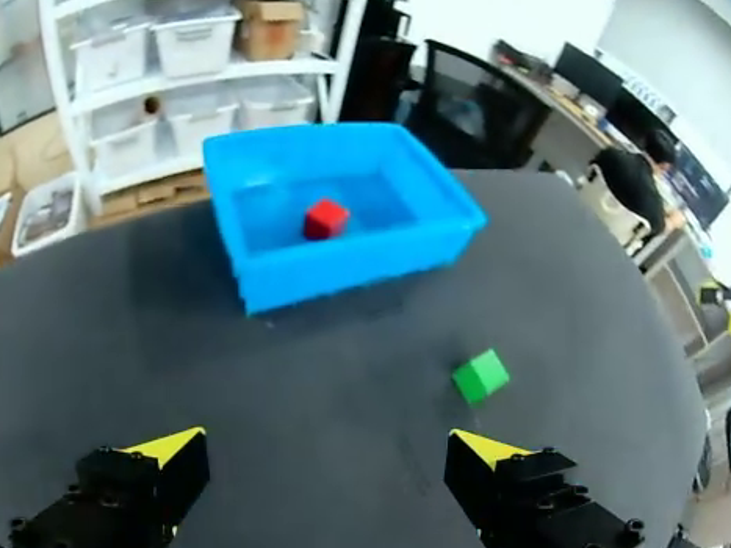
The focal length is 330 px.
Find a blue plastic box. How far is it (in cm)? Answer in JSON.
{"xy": [273, 262], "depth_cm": 20.7}
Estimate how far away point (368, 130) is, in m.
0.327
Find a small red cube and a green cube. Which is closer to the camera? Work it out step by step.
Small red cube: at (324, 219), depth ≈ 28.5 cm
Green cube: at (481, 376), depth ≈ 23.7 cm
Depths: 23.7 < 28.5
Closer to the camera: green cube
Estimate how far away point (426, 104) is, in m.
0.953
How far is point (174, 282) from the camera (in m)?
0.265
